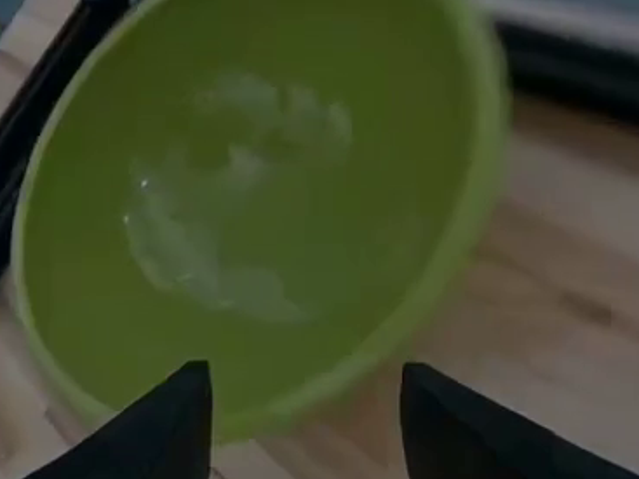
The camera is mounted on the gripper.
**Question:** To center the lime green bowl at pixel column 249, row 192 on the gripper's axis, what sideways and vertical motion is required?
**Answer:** 1.2cm left / 0.2cm up.

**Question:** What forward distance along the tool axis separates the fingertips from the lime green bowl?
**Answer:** 16.2cm.

